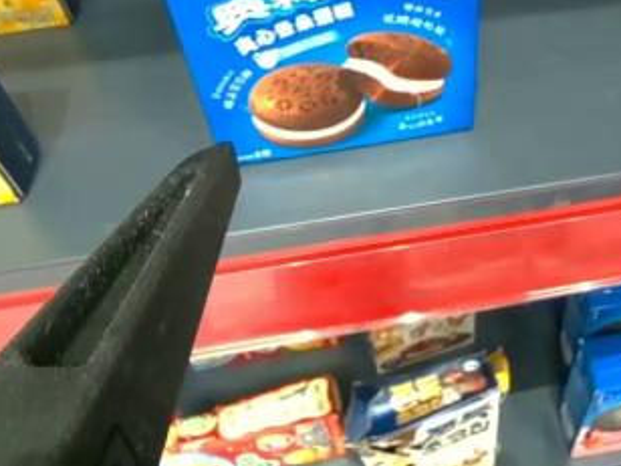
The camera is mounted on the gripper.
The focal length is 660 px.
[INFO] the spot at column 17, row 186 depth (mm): 294
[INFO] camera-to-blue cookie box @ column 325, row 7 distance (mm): 235
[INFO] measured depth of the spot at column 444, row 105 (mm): 272
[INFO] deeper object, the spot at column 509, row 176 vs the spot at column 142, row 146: spot at column 142, row 146
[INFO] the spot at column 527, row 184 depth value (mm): 259
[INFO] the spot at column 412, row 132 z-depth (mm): 282
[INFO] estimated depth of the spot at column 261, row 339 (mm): 281
